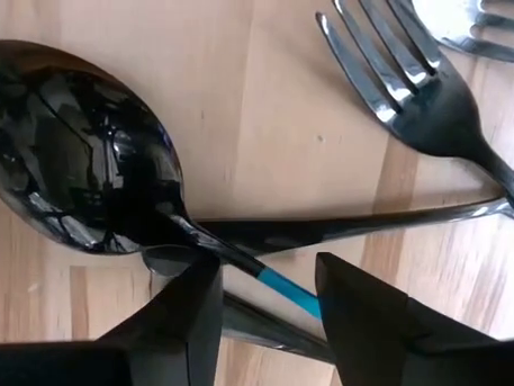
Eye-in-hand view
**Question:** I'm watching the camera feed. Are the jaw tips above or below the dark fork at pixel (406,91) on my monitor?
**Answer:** The jaw tips appear below the dark fork at pixel (406,91) in the photo.

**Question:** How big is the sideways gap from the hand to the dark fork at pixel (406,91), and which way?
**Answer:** For the dark fork at pixel (406,91): 3.4 centimeters to the right.

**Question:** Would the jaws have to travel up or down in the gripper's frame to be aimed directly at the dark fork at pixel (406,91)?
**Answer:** To aim directly at the dark fork at pixel (406,91), the end effector must shift, in its own frame, up.

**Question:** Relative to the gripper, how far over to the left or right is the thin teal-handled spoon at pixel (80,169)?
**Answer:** Roughly 4.6 centimeters to the left.

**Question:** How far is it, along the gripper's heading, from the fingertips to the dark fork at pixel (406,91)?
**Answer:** The dark fork at pixel (406,91) is 0.8 centimeters ahead.

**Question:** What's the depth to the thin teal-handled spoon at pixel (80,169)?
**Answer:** Depth: 7.9 centimeters.

